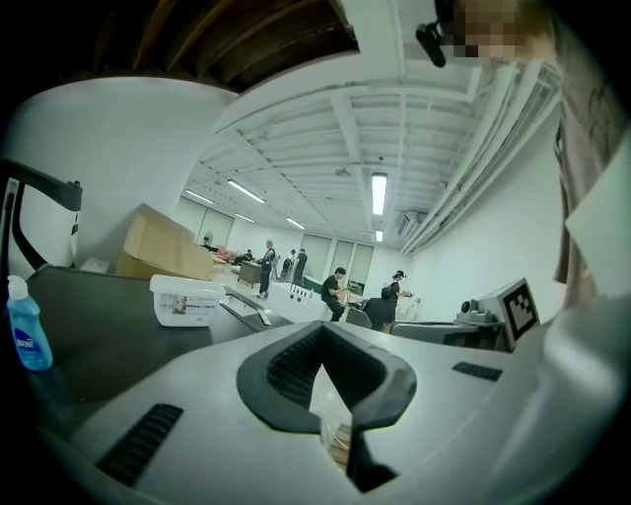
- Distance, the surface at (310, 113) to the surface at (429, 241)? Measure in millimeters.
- 3609 millimeters
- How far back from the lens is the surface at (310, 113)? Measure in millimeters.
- 1323 millimeters
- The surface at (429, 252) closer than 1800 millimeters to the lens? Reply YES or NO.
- NO
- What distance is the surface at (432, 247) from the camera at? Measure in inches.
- 119.2 inches
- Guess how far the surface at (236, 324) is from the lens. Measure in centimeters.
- 34.6 centimeters
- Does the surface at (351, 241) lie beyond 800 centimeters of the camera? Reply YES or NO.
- NO
